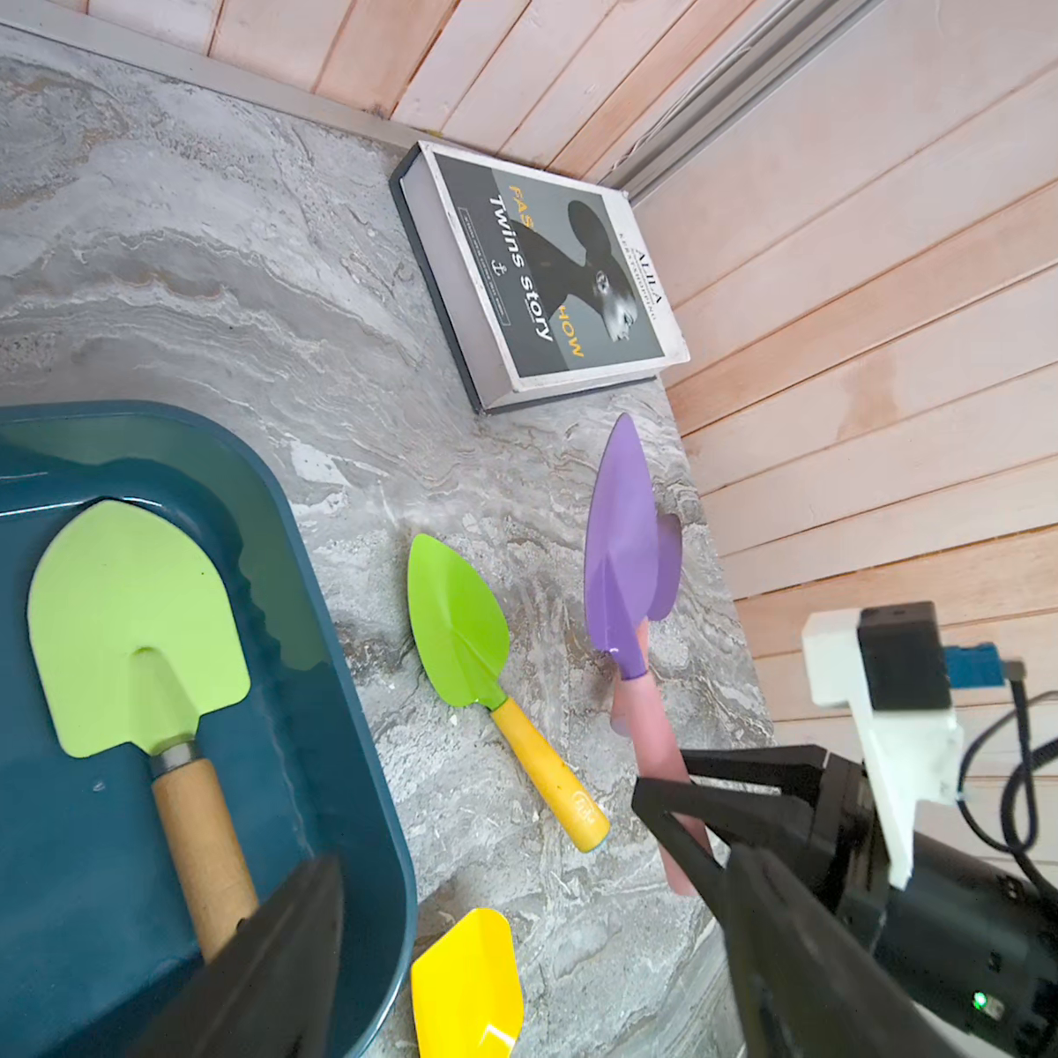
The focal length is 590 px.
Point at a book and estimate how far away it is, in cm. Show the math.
Location: (527, 240)
Endpoints: (498, 160), (584, 390)
Size in pixels = √((584 − 498)² + (390 − 160)²) = 246 px
True size ≈ 17.7 cm
Depth = focal length × true size / size in pixels = 590 × 17.7 / 246 = 42.5 cm
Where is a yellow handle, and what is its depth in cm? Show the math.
Location: (562, 791)
Endpoints: (501, 706), (599, 844)
Size in pixels = √((599 − 501)² + (844 − 706)²) = 169 px
True size ≈ 9.8 cm
Depth = focal length × true size / size in pixels = 590 × 9.8 / 169 = 34.2 cm
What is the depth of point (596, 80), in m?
0.52
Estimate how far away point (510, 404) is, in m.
0.46
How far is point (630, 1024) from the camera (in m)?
0.40
